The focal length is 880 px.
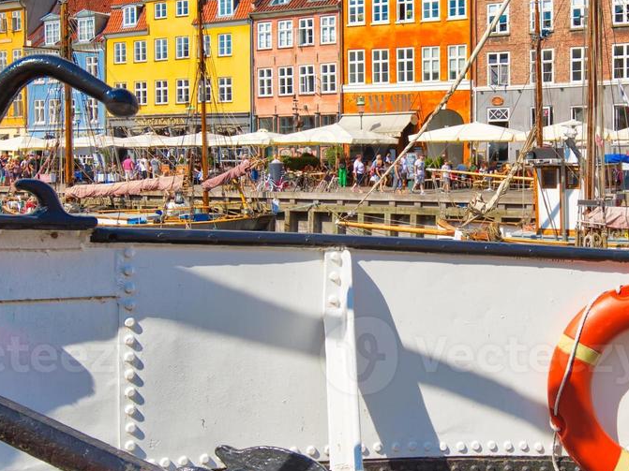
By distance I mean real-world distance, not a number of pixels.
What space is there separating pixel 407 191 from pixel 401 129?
44.7 feet

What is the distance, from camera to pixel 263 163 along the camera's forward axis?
37012 mm

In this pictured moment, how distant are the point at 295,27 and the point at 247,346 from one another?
156 feet

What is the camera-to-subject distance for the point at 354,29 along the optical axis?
46.8 m

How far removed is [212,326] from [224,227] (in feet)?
73.4

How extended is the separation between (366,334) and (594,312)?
921mm

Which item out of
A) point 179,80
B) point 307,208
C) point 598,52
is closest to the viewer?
point 598,52

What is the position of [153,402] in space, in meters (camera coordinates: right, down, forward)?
(-0.59, 0.62, 3.47)

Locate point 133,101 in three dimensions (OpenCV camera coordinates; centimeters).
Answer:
(-34, -26, 174)

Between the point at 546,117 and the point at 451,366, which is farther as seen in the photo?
the point at 546,117

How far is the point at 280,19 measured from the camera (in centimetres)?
5014

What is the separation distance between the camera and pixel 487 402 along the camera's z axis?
366 centimetres

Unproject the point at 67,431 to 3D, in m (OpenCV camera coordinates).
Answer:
(-0.54, 0.43, 2.06)

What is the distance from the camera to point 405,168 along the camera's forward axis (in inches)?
1334

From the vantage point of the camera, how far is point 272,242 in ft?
11.3

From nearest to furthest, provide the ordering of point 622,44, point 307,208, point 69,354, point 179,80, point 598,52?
point 69,354 < point 598,52 < point 307,208 < point 622,44 < point 179,80

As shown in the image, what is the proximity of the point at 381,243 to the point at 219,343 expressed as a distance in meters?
0.73

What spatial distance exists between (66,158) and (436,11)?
21.4 metres

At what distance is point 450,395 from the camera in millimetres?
3653

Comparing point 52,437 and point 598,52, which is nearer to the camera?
point 52,437

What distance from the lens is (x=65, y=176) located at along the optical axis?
3234cm

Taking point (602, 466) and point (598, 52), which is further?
point (598, 52)

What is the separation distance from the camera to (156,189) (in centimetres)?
2832
